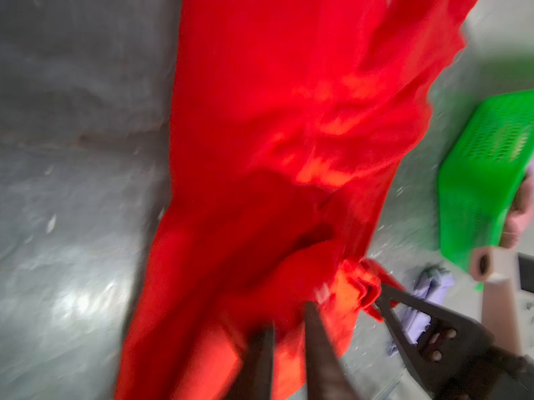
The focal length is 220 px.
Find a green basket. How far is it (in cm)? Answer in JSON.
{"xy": [482, 171], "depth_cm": 31.9}
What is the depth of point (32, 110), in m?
0.078
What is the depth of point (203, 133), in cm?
10.9
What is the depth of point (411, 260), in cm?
43.3
